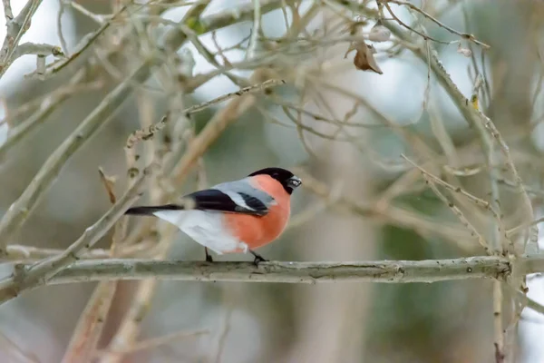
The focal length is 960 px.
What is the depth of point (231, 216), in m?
0.892
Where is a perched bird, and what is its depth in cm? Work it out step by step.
Pixel: (234, 211)
Edge pixels: (125, 213), (288, 202)
Size in the image = sqrt((288 - 125)^2 + (213 - 202)^2) = 163 px
True size: about 15.3 cm
Depth = focal length * true size / size in the image = 960 * 15.3 / 163 = 90.1 cm
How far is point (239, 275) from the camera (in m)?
0.845
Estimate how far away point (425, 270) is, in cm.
84.4
